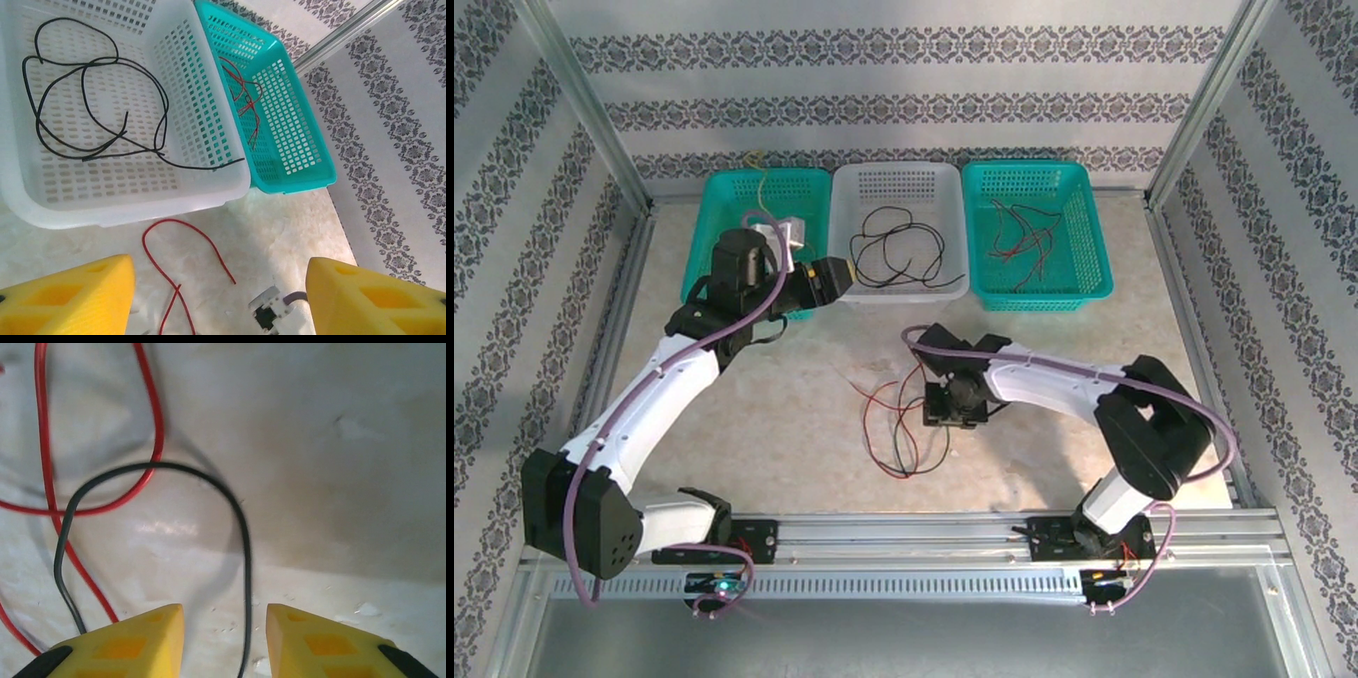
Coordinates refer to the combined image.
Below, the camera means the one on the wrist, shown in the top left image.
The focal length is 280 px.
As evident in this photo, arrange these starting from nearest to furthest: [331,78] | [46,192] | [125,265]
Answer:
1. [125,265]
2. [46,192]
3. [331,78]

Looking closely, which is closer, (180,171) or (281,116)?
(180,171)

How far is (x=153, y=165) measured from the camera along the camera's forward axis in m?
0.389

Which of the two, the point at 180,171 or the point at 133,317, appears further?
the point at 180,171

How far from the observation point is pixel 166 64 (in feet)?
1.465

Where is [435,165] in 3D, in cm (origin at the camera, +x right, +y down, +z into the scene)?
(49.0, -0.9, 61.2)

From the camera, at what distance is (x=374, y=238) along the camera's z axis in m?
0.709

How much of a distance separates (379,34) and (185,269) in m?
0.721

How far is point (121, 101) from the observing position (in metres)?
0.394

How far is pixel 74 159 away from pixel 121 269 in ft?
0.917

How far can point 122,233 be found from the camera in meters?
0.333

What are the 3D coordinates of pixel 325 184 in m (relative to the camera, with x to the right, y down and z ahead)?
(0.194, 0.027, 0.495)

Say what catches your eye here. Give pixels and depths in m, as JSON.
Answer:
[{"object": "white basket", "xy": [125, 213], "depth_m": 0.235}]

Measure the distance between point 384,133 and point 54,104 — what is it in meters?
0.710

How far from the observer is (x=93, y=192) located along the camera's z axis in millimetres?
322

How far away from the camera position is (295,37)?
2.329 feet

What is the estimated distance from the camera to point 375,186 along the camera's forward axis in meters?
0.702

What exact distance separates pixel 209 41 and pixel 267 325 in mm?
390
